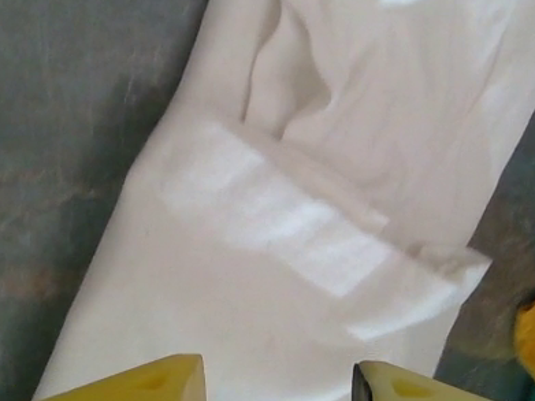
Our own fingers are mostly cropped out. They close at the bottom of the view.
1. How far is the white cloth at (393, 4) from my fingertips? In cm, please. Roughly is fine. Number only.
17
